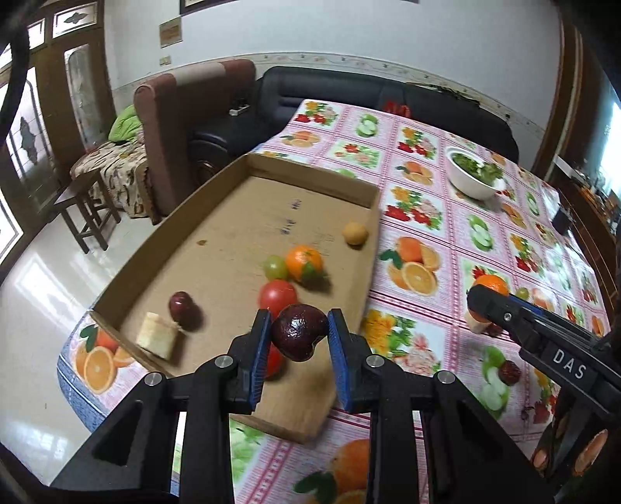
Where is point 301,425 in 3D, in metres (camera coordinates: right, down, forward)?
(0.002, 0.126, 0.144)

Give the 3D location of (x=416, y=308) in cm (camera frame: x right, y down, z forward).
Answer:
(12.1, 5.6, 22.2)

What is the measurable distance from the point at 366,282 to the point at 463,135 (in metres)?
1.543

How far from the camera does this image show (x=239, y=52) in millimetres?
1383

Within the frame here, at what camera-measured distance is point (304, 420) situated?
0.482ft

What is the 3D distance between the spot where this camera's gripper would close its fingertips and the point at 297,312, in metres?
0.015

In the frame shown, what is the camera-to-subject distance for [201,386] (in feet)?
0.199

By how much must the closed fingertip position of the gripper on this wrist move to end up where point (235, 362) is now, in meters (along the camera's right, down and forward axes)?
(-0.021, 0.002, -0.056)

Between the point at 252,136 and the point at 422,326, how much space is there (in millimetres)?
1383

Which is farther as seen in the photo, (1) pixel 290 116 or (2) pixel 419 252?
(1) pixel 290 116

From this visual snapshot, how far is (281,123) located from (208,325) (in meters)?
1.508

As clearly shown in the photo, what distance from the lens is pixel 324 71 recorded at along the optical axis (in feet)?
4.218

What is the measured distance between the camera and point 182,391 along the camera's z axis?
0.064m

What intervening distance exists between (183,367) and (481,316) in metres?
0.229

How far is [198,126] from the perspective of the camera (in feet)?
3.927

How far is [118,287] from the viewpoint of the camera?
179 mm

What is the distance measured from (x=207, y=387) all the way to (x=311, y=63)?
6.337 ft

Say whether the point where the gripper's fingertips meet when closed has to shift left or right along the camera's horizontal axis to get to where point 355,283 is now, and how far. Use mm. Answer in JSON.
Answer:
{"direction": "right", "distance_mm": 56}

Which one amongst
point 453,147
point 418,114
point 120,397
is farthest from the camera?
point 418,114

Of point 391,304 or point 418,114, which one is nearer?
point 391,304

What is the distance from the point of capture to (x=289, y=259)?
0.721 ft

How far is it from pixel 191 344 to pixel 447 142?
0.642 metres

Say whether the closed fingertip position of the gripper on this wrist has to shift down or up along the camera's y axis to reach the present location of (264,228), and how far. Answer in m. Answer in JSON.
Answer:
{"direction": "up", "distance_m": 0.065}

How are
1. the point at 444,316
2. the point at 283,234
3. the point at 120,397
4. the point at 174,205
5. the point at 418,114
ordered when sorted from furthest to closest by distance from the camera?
the point at 174,205
the point at 418,114
the point at 283,234
the point at 444,316
the point at 120,397

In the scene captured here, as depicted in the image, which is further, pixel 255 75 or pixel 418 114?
pixel 255 75

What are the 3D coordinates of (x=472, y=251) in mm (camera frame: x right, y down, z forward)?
(252, -4, 280)

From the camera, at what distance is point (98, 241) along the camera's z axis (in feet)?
3.964
